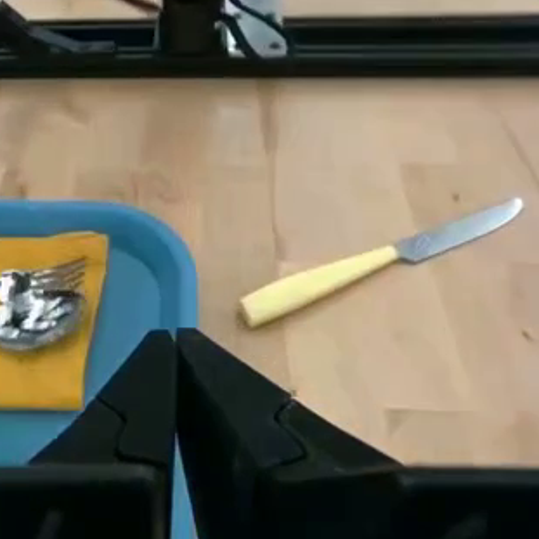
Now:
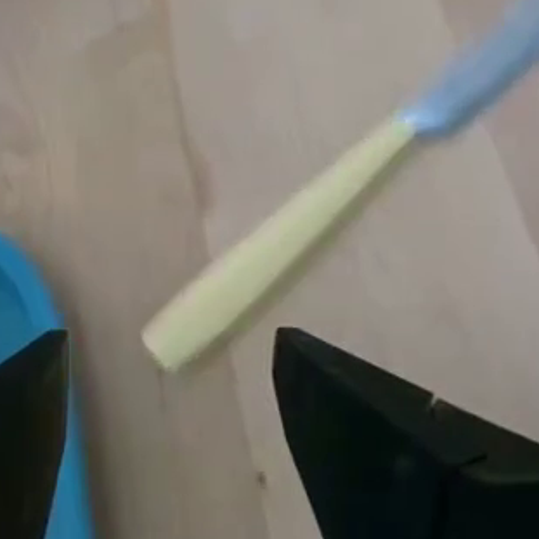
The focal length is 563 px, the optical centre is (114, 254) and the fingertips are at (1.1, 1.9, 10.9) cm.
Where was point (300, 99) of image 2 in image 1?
[341, 227]
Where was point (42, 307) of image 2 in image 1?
[192, 264]
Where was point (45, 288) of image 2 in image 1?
[191, 262]
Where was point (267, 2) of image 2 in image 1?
[329, 183]
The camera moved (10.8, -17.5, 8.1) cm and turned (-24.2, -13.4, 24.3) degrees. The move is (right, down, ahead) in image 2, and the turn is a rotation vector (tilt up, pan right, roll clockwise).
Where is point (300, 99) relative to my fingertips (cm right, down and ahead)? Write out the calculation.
Match in image 1: (341, 227)
Lens distortion: small
With the camera's turn undone = (341, 227) rotated by (24.2, 13.4, -24.3) degrees = (466, -214)
Disparity in y = -214 − 99 = -313 px
Pixels from centre = -214 − 254 = -468 px
Depth = (focal length × move down − pixels from centre × move ahead) / disparity = (563 × (-17.5) − (-468) × 8.1) / (-313) = (-9852.5 − (-3790.8)) / (-313) = -6061.7 / (-313) = 19.4 cm
Right of the camera = (x − centre x) × depth / focal length = (300 − 114) × 19.4 / 563 = 6.4 cm
Down from the camera = (y − centre y) × depth / focal length = (99 − 254) × 19.4 / 563 = -5.3 cm
Offset = (right, down, depth) − fingertips = (6.4, -5.3, 19.4) − (1.1, 1.9, 10.9) = (5.3, -7.2, 8.5) cm
Between the fingers? no
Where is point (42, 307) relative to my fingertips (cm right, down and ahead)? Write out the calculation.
Match in image 1: (192, 264)
Lens distortion: small
With the camera's turn undone = (192, 264) rotated by (24.2, 13.4, -24.3) degrees = (287, -60)
Disparity in y = -60 − 307 = -367 px
Pixels from centre = -60 − 254 = -314 px
Depth = (focal length × move down − pixels from centre × move ahead) / disparity = (563 × (-17.5) − (-314) × 8.1) / (-367) = (-9852.5 − (-2543.4)) / (-367) = -7309.1 / (-367) = 19.9 cm
Right of the camera = (x − centre x) × depth / focal length = (42 − 114) × 19.9 / 563 = -2.5 cm
Down from the camera = (y − centre y) × depth / focal length = (307 − 254) × 19.9 / 563 = 1.9 cm
Offset = (right, down, depth) − fingertips = (-2.5, 1.9, 19.9) − (1.1, 1.9, 10.9) = (-3.6, 0.0, 9.0) cm
Between the fingers? no
